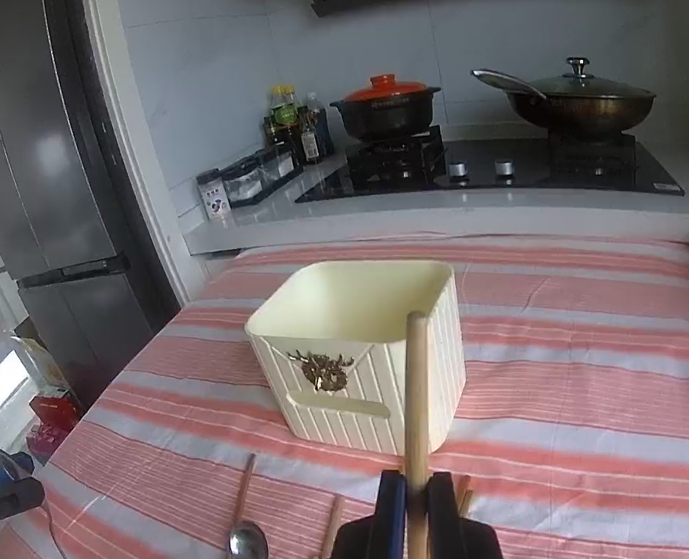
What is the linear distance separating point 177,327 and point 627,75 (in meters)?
1.19

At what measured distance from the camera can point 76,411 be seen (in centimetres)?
162.1

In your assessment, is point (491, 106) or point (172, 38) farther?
point (491, 106)

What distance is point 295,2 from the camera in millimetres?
1181

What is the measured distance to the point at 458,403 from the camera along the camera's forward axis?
40.3 cm

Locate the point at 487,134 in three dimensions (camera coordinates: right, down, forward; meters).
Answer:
(0.380, -0.418, 1.168)

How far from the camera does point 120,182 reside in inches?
34.54

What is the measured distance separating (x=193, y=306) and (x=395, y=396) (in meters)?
0.52

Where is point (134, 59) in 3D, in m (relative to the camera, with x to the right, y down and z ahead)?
(-0.459, -0.488, 0.809)

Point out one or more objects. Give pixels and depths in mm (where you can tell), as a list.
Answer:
- cream utensil box (363,392): 341 mm
- fridge (27,152)
- single wooden chopstick (416,400)

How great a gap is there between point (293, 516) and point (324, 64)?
4.100 ft

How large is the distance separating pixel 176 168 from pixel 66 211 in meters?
0.37

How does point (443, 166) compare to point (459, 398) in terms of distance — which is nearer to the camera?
point (459, 398)

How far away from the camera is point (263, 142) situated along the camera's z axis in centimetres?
125.2

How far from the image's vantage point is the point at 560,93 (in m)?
0.70

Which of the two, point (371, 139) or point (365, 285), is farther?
point (371, 139)

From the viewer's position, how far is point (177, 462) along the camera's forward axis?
16.95 inches

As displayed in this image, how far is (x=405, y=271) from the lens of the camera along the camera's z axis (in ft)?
1.38
